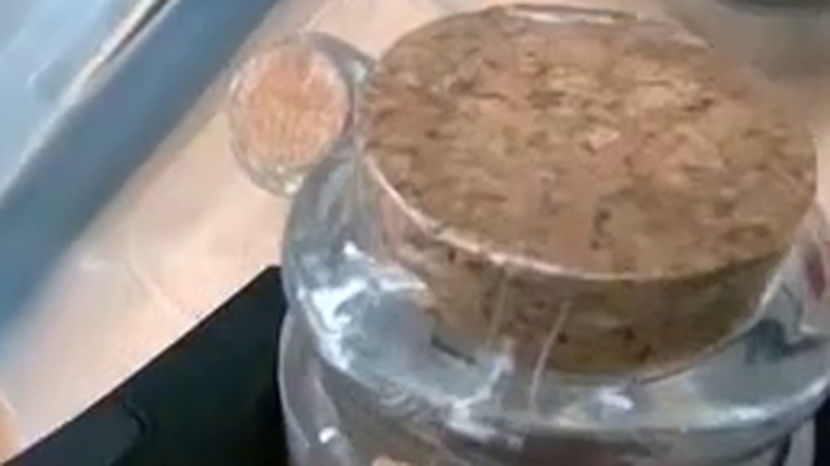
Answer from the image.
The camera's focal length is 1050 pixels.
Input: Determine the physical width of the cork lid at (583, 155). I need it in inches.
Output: About 1.1 in.
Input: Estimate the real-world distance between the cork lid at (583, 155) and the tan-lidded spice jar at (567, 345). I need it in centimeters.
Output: ~1.3 cm
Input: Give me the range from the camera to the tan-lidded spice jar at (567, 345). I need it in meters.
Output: About 0.064 m from the camera.
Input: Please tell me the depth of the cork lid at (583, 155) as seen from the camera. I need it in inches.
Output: It's 2.7 in away.
